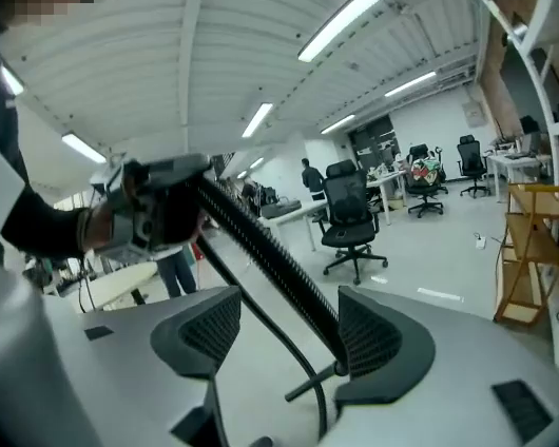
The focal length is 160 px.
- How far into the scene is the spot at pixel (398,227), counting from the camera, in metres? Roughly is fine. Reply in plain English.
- In this image, the depth of the spot at pixel (398,227) is roughly 2.18 m.
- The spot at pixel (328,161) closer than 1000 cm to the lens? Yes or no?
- yes
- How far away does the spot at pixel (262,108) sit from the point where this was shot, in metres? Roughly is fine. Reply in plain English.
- The distance from the camera to the spot at pixel (262,108) is 2.30 m.
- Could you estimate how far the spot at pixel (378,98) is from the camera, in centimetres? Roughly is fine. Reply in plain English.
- Looking through the camera, the spot at pixel (378,98) is about 293 cm away.
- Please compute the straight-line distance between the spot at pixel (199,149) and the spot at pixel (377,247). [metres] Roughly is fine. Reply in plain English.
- As the crow flies, the spot at pixel (199,149) to the spot at pixel (377,247) is 4.74 m.
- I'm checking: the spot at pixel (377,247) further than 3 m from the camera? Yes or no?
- no
